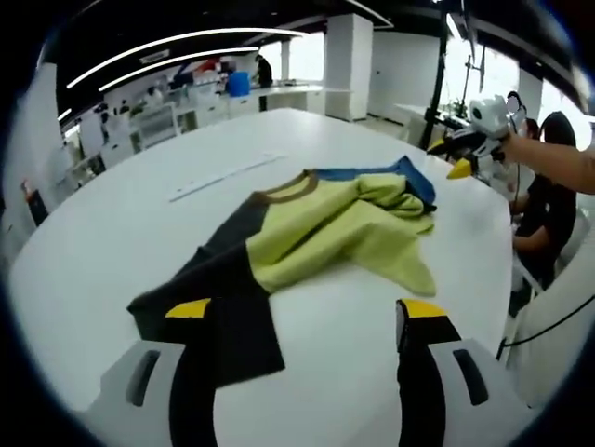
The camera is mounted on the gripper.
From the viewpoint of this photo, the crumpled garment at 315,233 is 25.2 cm away.
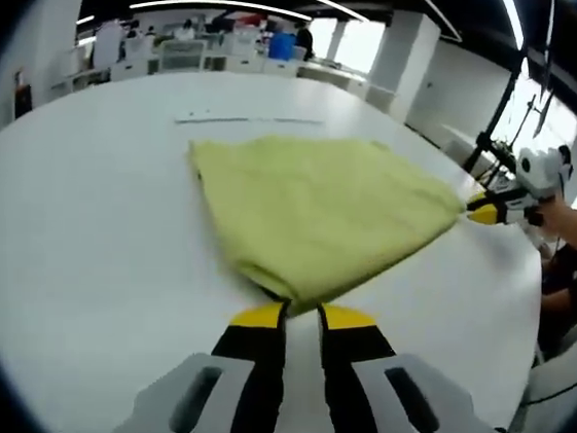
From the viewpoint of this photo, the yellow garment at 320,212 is 20.0 cm away.
